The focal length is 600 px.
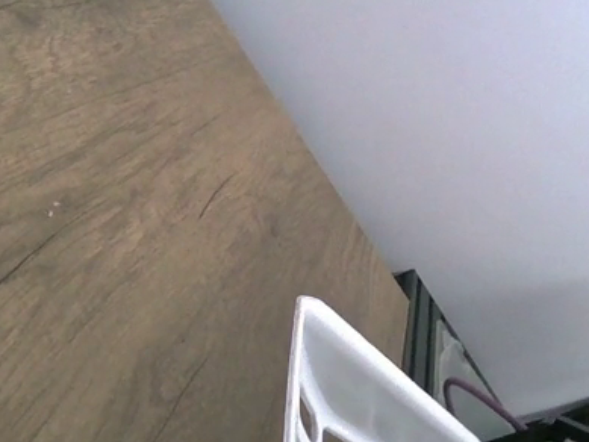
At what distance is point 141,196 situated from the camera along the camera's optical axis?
1.163 ft

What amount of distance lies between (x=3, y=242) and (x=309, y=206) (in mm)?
324

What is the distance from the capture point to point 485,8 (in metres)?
0.568

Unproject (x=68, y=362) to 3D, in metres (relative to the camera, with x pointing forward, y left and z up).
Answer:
(0.258, 0.101, -0.063)

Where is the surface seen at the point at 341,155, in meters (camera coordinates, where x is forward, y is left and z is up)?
(0.660, -0.051, 0.071)

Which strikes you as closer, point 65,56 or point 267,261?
point 65,56

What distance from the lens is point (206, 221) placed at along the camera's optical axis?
0.400 metres

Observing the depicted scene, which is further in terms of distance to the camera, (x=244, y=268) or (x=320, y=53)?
(x=320, y=53)

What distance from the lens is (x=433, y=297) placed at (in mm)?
719

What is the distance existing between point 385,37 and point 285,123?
128 millimetres

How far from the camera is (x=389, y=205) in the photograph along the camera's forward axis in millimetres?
676

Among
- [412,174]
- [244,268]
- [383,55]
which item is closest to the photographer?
[244,268]

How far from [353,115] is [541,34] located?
19.1cm

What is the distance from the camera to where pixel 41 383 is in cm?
24.2

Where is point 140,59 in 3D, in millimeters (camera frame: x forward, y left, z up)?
(421, 108, 111)

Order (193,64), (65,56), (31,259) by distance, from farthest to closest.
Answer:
(193,64)
(65,56)
(31,259)

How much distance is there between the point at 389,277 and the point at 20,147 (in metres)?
0.434

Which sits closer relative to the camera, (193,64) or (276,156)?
(193,64)

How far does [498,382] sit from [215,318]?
0.527 m

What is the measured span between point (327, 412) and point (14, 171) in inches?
8.56

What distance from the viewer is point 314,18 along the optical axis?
0.605 m

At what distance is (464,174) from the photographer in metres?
0.642

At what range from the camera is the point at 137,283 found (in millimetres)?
318
